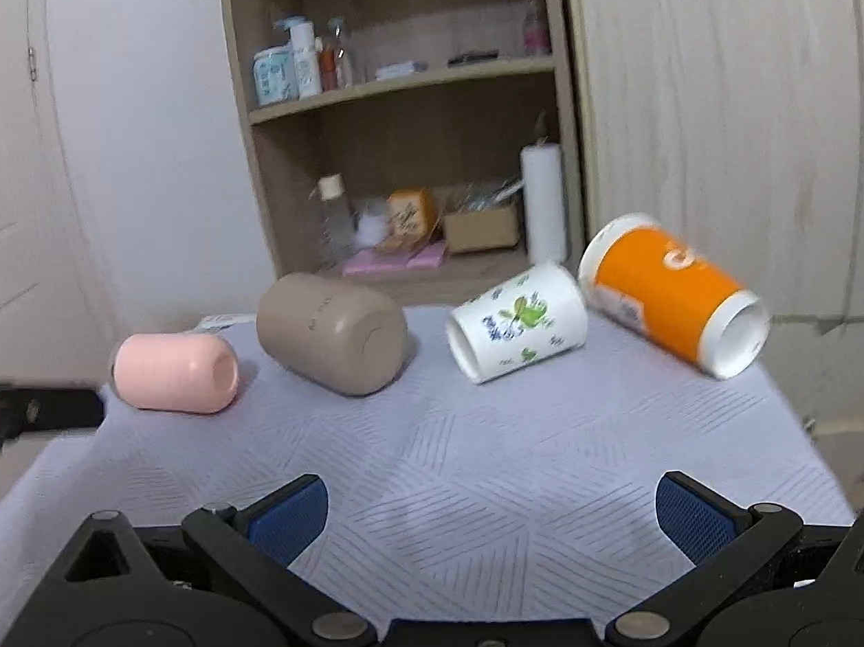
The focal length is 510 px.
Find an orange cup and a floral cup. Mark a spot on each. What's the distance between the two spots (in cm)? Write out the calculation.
Orange cup: at (675, 290), depth ≈ 32.7 cm
Floral cup: at (517, 323), depth ≈ 32.7 cm
Difference across the image ≈ 10.9 cm
Depth difference = 32.7 − 32.7 = 0.0 cm
Distance = √(difference across the image² + depth difference²) = √(10.9² + 0.0²) = 10.9 cm
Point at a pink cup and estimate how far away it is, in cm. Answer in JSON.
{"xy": [177, 371], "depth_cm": 33.0}
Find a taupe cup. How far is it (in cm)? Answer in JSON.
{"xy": [330, 334], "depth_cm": 31.5}
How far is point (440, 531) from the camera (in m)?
0.239
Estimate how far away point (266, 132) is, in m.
0.704
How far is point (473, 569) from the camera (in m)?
0.217
